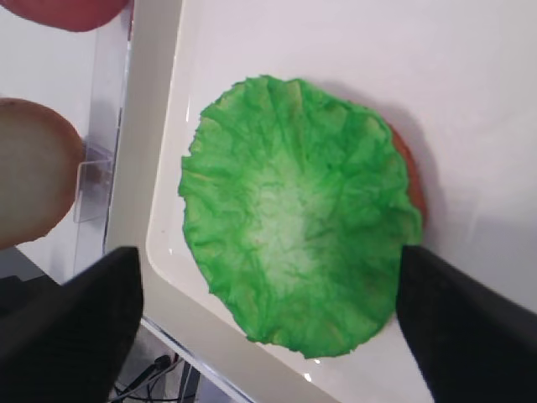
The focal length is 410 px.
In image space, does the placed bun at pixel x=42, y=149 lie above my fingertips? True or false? True
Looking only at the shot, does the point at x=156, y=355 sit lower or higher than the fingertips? Lower
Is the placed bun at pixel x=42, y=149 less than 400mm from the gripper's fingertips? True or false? True
